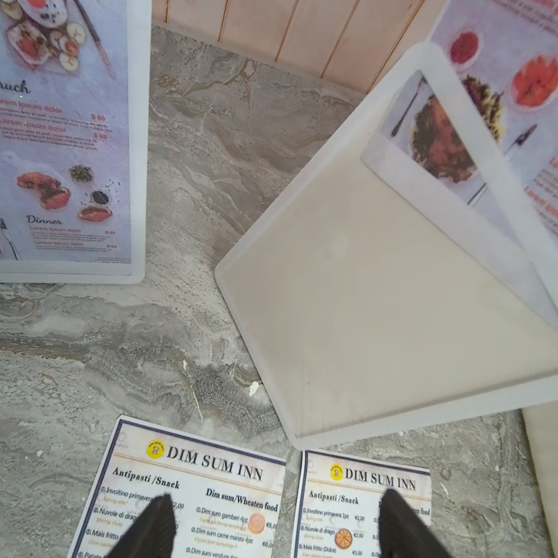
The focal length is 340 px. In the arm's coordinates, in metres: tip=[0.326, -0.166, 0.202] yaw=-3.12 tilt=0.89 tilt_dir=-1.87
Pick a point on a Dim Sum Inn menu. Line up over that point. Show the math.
Dim Sum Inn menu: at (221, 481)
Where the gripper would land: (185, 471)
Gap right in the picture ≈ 0.028 m
Gap up in the picture ≈ -0.008 m
Picture right, in the arm's axes = (cos(yaw), sin(yaw)) = (cos(-3.12), sin(-3.12)) = (-1.000, -0.022)
Picture up, in the arm's axes = (-sin(yaw), cos(yaw)) = (0.022, -1.000)
Move = gap right · picture right + gap up · picture up = 0.028 · (-1.000, -0.022) + (-0.008) · (0.022, -1.000) = (-0.028, 0.007) m
Target = tip + move = (0.326, -0.166) + (-0.028, 0.007) = (0.298, -0.159) m
Distance to move = √((-0.028)² + 0.007²) = 0.029 m
Lined up to begin with (within 0.02 m)? 0.029 ≥ 0.02, so no
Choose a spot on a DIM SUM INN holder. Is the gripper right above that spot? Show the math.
DIM SUM INN holder: at (391, 340)
Where the gripper would land: (185, 471)
Gap right in the picture ≈ 0.096 m
Gap up in the picture ≈ 0.070 m
Picture right, in the arm's axes = (cos(yaw), sin(yaw)) = (cos(-3.12), sin(-3.12)) = (-1.000, -0.022)
Picture up, in the arm's axes = (-sin(yaw), cos(yaw)) = (0.022, -1.000)
Move = gap right · picture right + gap up · picture up = 0.096 · (-1.000, -0.022) + 0.070 · (0.022, -1.000) = (-0.094, -0.072) m
Target = tip + move = (0.326, -0.166) + (-0.094, -0.072) = (0.232, -0.238) m
Distance to move = √((-0.094)² + (-0.072)²) = 0.118 m
Lined up (within 0.02 m)? 0.118 ≥ 0.02, so no
